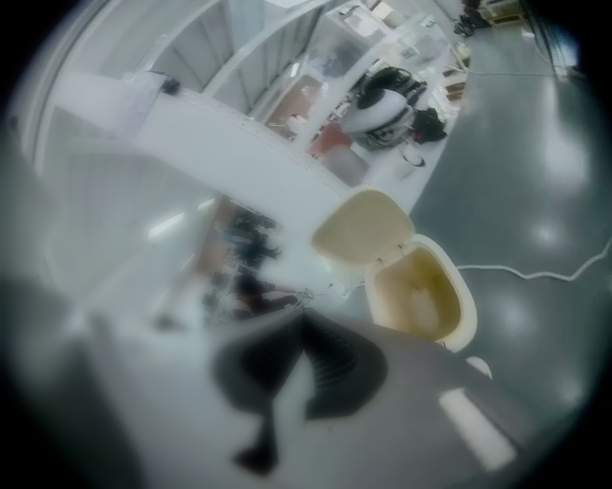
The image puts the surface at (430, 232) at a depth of 0.604 m.
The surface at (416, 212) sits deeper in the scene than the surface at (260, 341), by 0.653 m.
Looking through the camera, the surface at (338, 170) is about 0.719 m away.
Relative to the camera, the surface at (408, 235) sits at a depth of 0.310 m.
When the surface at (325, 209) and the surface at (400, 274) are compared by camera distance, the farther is the surface at (325, 209).
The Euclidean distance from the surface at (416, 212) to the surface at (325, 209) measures 0.588 m.
